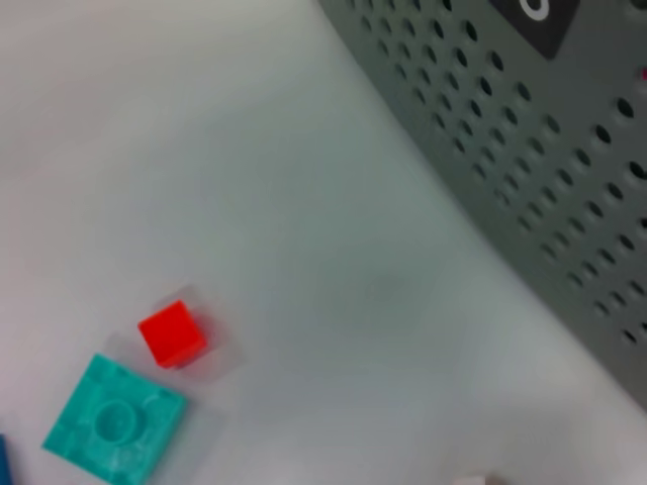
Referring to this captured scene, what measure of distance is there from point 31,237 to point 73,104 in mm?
54

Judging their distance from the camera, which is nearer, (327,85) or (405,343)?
(405,343)

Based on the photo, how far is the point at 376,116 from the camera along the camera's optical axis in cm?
22.7

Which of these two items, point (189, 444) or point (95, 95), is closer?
point (189, 444)

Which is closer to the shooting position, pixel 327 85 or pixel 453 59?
pixel 453 59

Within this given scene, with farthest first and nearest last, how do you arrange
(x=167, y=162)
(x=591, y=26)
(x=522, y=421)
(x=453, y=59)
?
(x=167, y=162)
(x=522, y=421)
(x=453, y=59)
(x=591, y=26)

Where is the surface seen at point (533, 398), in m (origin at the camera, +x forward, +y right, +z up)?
(0.196, 0.065, -0.048)

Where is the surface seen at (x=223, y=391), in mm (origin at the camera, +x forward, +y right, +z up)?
(199, -34, -47)

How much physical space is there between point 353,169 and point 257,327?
67mm

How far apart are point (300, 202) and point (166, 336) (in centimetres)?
6.5

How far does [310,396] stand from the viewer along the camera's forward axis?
198mm

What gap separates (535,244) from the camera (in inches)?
7.07

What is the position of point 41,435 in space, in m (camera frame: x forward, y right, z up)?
(0.196, -0.091, -0.060)

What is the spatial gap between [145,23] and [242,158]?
71mm

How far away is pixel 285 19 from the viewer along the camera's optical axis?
0.24 metres

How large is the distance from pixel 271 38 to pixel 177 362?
12.9 cm

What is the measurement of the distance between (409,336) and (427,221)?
41 millimetres

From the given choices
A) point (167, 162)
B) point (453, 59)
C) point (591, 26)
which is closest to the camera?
point (591, 26)

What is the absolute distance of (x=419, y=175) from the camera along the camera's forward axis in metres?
0.22

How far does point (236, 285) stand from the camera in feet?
0.69

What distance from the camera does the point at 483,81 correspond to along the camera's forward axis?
0.15 meters

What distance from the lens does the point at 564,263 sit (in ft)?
0.56

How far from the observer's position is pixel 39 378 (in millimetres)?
201
